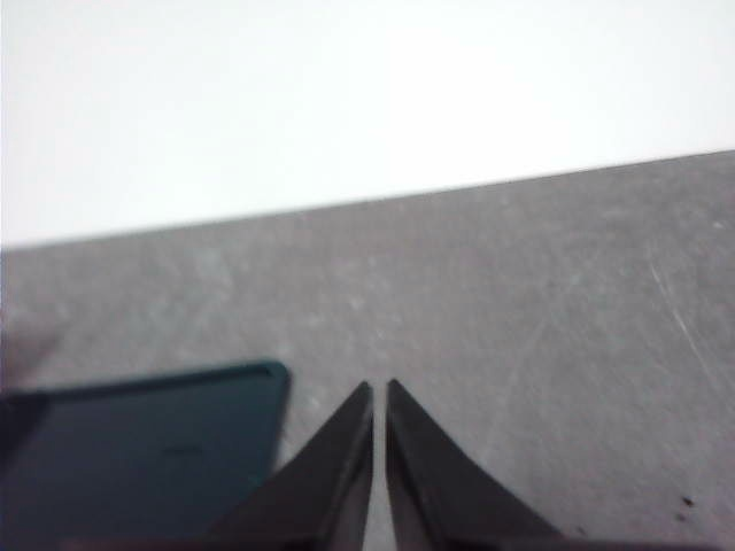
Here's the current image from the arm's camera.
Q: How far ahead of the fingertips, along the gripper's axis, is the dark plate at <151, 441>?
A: 20.3 cm ahead.
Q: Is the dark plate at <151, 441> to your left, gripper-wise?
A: Yes.
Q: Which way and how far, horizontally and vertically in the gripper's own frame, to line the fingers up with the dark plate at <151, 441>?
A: Go 16.4 cm left and 17.7 cm down.
